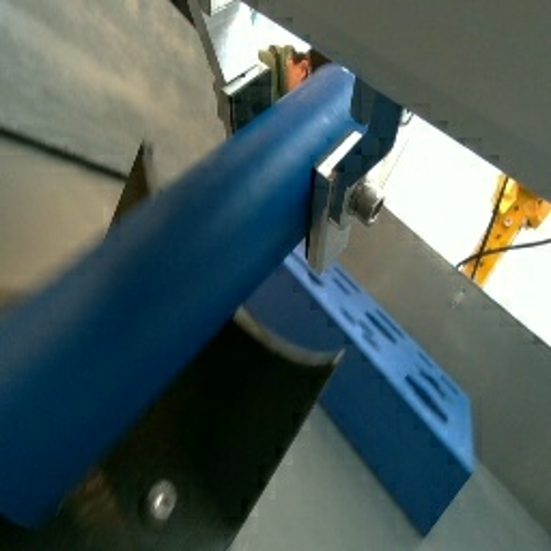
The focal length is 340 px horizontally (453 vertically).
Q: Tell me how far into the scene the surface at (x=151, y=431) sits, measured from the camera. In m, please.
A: 0.14 m from the camera.
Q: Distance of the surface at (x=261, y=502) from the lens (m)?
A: I'd say 0.16 m.
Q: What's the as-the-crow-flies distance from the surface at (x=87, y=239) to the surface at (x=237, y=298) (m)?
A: About 0.17 m apart.
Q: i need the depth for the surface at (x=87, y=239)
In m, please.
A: It's 0.23 m away.
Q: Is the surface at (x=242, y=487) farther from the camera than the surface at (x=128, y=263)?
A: Yes.
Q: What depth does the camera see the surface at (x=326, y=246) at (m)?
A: Depth: 0.13 m.
